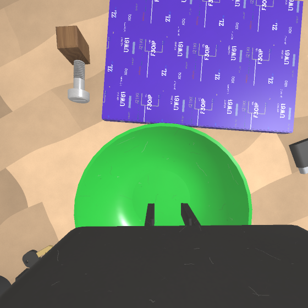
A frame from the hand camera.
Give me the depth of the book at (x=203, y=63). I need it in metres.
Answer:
0.177 m, roughly.
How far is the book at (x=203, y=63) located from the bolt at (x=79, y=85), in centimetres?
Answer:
Looks like 14.4 cm.
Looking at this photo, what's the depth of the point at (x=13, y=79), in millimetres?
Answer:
That's 188 mm.
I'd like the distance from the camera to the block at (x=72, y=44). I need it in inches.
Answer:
That's 6.1 in.
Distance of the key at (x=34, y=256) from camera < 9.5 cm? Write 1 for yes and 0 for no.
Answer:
0
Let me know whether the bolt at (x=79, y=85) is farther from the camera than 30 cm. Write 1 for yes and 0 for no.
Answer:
0
